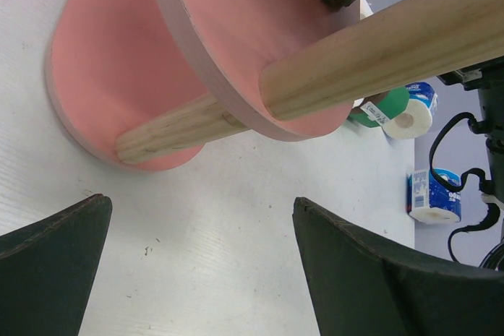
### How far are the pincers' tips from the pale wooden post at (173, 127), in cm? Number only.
7.5

